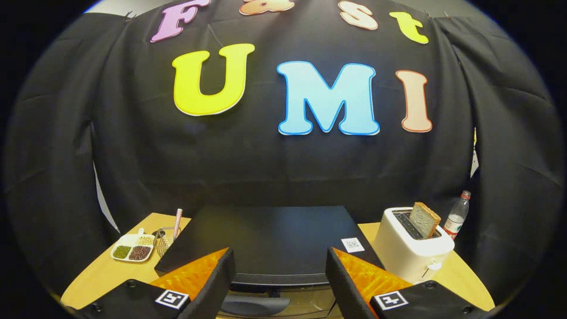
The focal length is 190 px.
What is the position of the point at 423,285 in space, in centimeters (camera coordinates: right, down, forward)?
(7.5, 7.4, 5.5)

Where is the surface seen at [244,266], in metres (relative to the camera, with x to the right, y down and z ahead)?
(-0.056, 0.172, 0.224)

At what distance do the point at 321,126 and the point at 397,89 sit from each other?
37.4 centimetres

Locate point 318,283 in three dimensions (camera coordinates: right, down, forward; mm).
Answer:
(45, 181, 191)

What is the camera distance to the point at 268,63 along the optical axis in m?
0.591

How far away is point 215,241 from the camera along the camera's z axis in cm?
28.4

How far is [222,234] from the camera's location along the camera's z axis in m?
0.306

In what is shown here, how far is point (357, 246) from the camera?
265 mm

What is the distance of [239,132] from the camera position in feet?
2.085

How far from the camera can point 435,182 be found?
2.188ft

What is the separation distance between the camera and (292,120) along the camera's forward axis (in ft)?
2.046

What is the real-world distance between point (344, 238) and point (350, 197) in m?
0.410

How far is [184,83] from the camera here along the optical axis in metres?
0.591

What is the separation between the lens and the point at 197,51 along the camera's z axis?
56.9cm

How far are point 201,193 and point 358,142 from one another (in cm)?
62.4

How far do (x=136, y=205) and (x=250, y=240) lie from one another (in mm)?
759

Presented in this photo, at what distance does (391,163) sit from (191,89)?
0.822m

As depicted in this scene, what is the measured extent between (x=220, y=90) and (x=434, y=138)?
2.939 ft
